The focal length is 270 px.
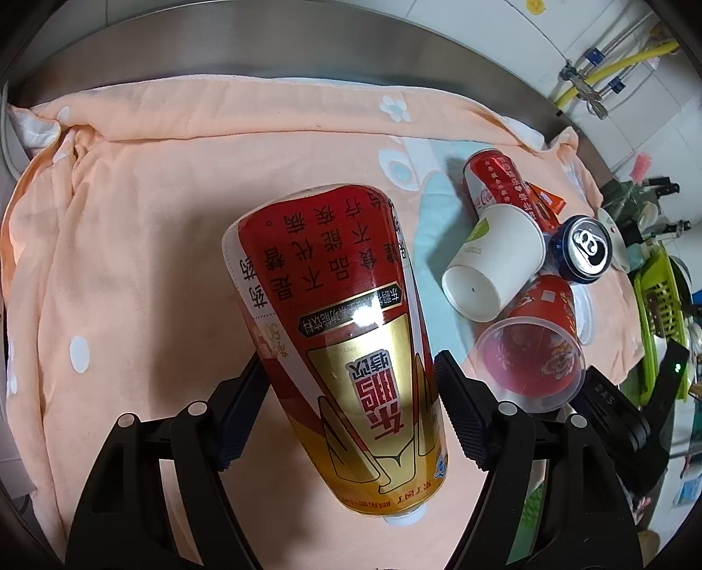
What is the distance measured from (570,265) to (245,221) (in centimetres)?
24.9

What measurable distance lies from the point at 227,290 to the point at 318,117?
17.8cm

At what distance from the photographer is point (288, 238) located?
0.080 metres

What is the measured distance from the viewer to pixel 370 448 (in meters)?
0.081

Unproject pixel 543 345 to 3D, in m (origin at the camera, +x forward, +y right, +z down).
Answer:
(0.205, 0.180, 0.059)

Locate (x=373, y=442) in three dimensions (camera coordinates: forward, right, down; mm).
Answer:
(81, 7, 54)

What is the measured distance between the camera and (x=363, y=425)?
0.266 ft

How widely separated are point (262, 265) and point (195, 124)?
0.190m

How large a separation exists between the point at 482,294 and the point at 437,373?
0.099 metres

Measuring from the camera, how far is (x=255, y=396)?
0.092 metres

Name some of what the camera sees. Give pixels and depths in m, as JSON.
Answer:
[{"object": "red can", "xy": [492, 184], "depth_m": 0.217}, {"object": "peach towel", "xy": [154, 197], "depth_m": 0.153}]

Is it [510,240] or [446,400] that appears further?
[510,240]

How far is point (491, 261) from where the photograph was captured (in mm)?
171

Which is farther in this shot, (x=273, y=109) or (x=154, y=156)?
(x=273, y=109)

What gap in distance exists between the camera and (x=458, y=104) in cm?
30.0

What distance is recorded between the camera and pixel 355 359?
0.265 feet

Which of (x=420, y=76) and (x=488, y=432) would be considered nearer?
(x=488, y=432)

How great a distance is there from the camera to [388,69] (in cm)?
25.2
